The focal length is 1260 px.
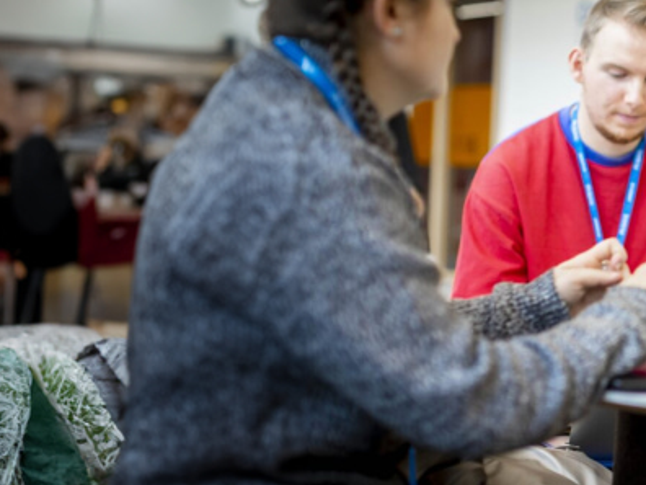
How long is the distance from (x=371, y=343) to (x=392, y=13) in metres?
0.37

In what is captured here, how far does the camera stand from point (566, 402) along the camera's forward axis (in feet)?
4.14

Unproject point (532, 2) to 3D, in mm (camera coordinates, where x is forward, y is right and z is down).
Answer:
(9158, 1545, -1766)

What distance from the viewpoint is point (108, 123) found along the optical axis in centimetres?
1019

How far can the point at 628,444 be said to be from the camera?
178 cm

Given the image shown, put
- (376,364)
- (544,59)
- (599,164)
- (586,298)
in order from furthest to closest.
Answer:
1. (544,59)
2. (599,164)
3. (586,298)
4. (376,364)

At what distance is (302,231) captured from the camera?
116 centimetres

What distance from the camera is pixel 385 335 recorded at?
1.16 meters

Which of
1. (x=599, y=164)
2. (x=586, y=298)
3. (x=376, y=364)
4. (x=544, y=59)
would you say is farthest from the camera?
(x=544, y=59)

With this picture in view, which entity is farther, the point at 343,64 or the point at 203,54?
the point at 203,54

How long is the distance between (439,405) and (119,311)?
6.93 metres

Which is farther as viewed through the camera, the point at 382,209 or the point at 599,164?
the point at 599,164

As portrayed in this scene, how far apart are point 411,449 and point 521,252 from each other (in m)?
1.08

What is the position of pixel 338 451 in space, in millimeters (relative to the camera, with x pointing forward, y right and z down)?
(1261, 16, 208)

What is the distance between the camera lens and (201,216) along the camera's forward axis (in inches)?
46.8

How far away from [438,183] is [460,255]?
24.8 feet

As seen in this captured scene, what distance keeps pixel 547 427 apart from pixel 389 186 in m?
0.28

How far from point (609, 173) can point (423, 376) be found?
1.42 meters

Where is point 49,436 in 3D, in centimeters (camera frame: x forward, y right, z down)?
(246, -52, 37)

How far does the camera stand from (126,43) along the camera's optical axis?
33.4 ft

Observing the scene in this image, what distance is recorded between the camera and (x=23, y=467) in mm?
2446

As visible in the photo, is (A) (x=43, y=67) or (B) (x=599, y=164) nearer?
(B) (x=599, y=164)

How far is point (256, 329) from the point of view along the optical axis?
1204 mm
